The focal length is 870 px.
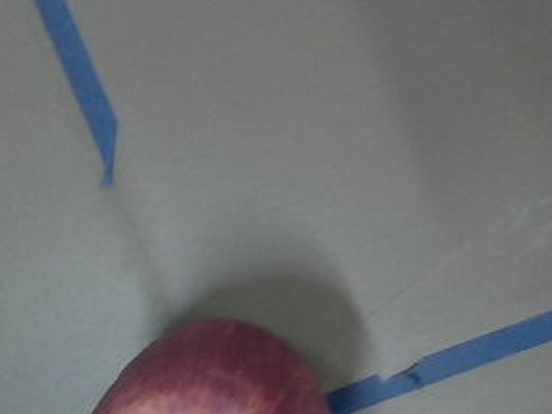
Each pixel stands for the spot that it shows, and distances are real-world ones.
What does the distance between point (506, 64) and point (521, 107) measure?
0.015 m

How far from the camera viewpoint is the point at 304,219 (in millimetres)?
291

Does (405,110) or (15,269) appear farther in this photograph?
(15,269)

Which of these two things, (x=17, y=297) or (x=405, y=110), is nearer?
(x=405, y=110)

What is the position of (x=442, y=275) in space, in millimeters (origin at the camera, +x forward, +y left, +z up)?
(287, -56, -23)

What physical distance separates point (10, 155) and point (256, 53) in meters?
0.091

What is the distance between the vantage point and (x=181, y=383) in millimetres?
243

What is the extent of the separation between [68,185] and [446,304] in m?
0.134

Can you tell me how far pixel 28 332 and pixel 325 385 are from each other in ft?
0.345

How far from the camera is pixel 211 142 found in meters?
0.292

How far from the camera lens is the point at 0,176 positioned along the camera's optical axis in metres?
0.303

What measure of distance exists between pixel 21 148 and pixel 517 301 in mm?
174

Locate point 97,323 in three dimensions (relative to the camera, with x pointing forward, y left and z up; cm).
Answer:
(30.5, 6.2, -4.1)

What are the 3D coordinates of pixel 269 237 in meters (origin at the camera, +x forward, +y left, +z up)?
(0.293, 0.002, -0.010)

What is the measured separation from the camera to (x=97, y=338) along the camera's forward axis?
0.305 meters

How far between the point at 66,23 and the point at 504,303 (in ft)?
0.564

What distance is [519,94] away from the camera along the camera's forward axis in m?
0.278

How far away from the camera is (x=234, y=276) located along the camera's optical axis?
29.7cm

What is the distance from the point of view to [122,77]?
29.4 cm

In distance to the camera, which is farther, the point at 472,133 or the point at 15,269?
the point at 15,269

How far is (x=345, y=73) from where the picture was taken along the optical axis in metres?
0.284
